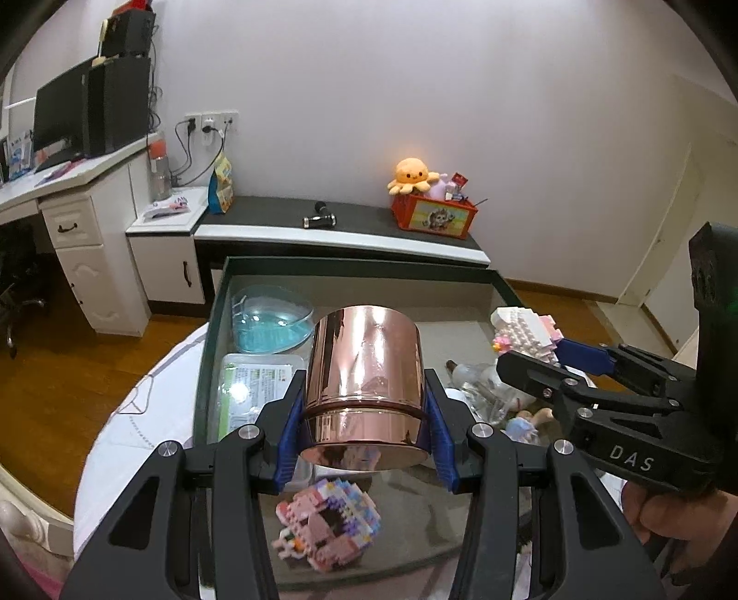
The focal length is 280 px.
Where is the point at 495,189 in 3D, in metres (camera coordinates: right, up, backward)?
(0.700, 0.602, -1.290)

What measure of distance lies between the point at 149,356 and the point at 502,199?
1.848 m

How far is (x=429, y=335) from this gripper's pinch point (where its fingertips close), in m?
0.163

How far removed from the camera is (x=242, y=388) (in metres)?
0.162

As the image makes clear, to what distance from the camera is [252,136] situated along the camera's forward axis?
97.8 cm

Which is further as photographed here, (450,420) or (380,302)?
(380,302)

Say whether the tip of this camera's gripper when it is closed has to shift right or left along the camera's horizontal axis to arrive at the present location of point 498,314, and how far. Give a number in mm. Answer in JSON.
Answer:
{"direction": "right", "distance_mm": 80}

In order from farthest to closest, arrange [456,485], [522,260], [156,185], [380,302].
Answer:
1. [522,260]
2. [156,185]
3. [380,302]
4. [456,485]

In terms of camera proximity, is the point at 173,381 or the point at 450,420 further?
the point at 173,381

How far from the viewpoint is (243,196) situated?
113.7 centimetres

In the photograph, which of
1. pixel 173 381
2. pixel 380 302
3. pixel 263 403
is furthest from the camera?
pixel 380 302

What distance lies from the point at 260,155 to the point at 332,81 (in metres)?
0.439

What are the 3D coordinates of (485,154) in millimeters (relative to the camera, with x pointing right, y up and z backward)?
(602, 729, -1158)

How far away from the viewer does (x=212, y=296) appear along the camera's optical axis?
1060mm

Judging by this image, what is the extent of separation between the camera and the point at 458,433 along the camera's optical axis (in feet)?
0.248

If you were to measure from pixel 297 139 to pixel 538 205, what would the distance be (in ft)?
4.459

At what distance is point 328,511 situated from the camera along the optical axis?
127 millimetres

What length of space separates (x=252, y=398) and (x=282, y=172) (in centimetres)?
117.9

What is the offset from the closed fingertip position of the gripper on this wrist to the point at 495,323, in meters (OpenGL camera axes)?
(0.079, 0.023, -0.025)

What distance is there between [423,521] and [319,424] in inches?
5.44

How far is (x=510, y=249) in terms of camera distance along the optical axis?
5.152 feet

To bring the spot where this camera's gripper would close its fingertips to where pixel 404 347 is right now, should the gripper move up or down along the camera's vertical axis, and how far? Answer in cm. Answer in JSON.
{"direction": "up", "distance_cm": 2.0}

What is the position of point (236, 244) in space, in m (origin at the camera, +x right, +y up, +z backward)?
(-0.440, 0.209, -0.918)

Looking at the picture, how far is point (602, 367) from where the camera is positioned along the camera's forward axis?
0.432 feet

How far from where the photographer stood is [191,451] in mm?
67

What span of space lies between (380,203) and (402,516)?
4.256 ft

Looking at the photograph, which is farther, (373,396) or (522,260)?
(522,260)
